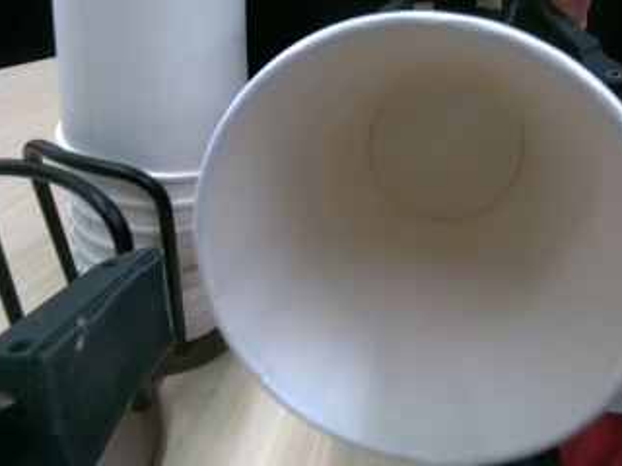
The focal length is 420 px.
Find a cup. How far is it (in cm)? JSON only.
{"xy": [444, 241], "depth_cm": 15.6}
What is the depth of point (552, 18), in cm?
17.5
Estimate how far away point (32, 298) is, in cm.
26.1
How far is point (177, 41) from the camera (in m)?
0.156
